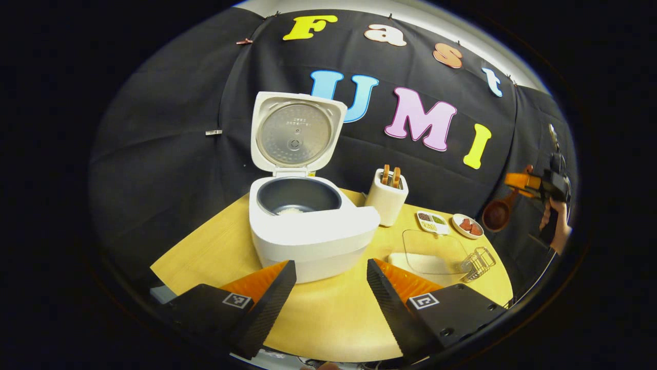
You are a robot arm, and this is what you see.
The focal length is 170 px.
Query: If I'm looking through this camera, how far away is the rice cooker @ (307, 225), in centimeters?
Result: Approximately 22.9 centimeters.
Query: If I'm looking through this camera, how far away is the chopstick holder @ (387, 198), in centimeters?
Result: Approximately 49.5 centimeters.
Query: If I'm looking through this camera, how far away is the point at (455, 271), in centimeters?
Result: Approximately 33.7 centimeters.
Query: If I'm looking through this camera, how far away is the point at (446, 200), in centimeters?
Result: Approximately 70.5 centimeters.
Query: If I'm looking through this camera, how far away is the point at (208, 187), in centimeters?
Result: Approximately 76.2 centimeters.
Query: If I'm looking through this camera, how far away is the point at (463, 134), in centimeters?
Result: Approximately 56.0 centimeters.
